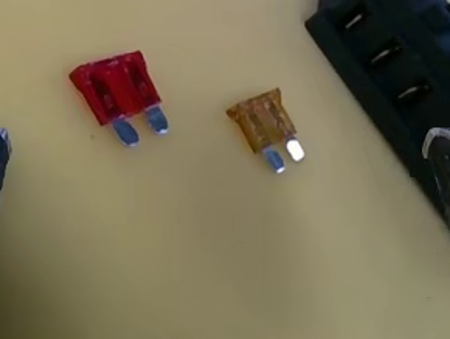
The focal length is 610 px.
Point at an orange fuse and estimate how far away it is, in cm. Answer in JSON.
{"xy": [267, 125], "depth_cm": 14.7}
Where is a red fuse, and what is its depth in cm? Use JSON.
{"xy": [120, 89], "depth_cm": 12.5}
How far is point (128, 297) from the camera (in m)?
0.102
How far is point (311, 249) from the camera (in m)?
0.134
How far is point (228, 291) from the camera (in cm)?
11.5
